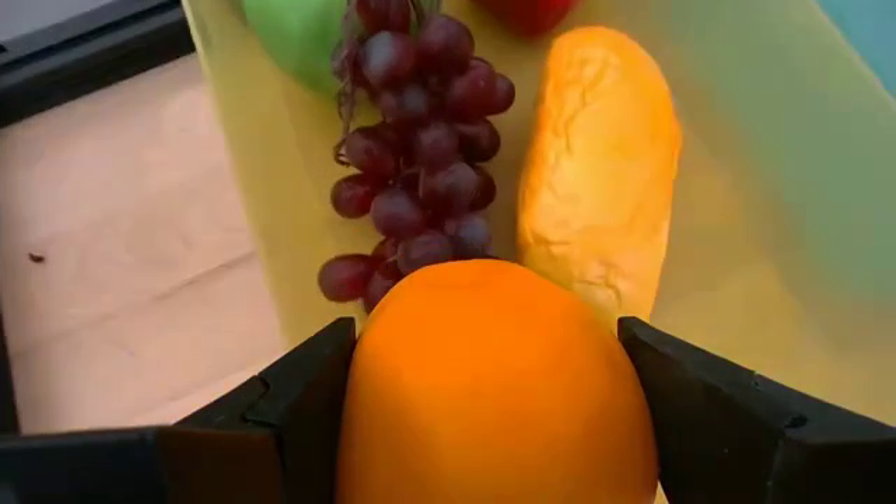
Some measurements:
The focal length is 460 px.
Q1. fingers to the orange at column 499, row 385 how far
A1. 3.4 cm

